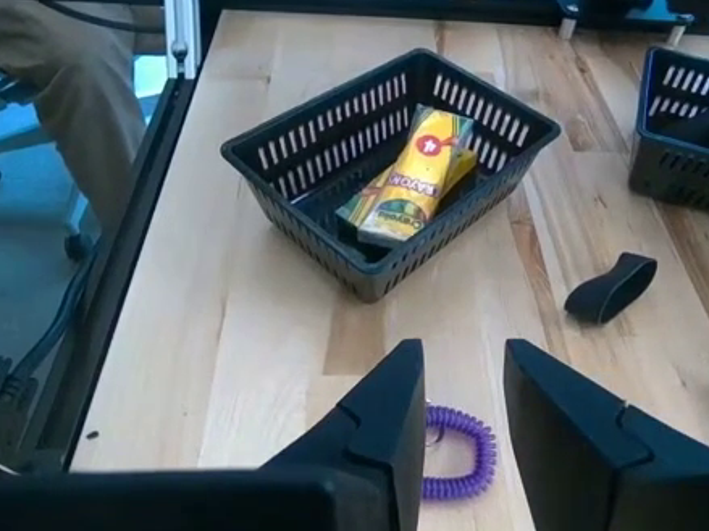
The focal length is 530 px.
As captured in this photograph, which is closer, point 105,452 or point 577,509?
point 577,509

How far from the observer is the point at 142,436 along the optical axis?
0.789 feet

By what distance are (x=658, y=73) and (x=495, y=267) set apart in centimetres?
20.5

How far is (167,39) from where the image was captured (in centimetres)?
40.3

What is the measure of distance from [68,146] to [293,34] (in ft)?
2.462

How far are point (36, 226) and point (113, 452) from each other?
55.12 inches

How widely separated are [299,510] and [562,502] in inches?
2.01

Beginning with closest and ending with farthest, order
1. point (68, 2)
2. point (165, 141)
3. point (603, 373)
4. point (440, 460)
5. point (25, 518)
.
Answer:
point (25, 518)
point (440, 460)
point (603, 373)
point (165, 141)
point (68, 2)

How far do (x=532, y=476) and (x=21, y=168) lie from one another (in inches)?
70.30

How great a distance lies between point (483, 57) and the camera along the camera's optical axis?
433mm

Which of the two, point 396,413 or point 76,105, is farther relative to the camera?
point 76,105

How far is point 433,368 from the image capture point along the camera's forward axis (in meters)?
0.256

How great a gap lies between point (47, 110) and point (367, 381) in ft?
3.566

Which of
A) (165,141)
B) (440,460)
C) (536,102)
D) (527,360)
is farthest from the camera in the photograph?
(536,102)

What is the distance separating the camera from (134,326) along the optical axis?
275 millimetres

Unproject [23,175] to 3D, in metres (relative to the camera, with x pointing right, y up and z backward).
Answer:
(-0.894, 0.247, -1.554)

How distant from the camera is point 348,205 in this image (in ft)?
1.004

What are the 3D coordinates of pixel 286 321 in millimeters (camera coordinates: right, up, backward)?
(-33, -29, -275)

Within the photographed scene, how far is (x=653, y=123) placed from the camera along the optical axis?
1.206 ft

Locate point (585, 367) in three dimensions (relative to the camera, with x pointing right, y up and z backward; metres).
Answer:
(0.118, -0.052, -0.254)

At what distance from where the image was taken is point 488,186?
274 millimetres

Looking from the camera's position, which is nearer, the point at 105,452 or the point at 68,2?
the point at 105,452

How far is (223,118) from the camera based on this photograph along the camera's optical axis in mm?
379
